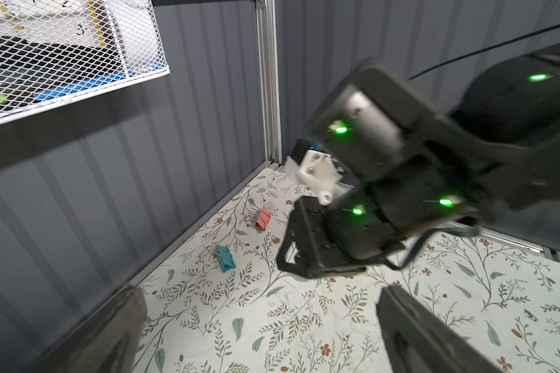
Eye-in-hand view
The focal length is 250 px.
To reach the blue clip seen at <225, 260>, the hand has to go left.
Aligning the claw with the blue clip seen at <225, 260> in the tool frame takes 6.3cm to the left and 29.1cm down.
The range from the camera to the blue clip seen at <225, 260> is 47.5cm.
